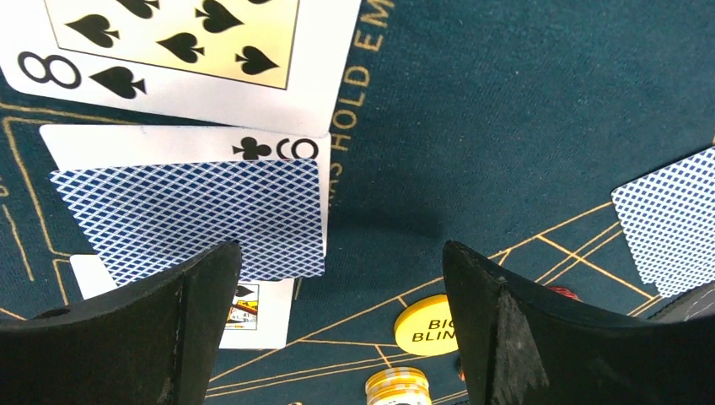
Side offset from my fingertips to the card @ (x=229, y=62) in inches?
left by 1
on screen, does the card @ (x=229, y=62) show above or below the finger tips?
above
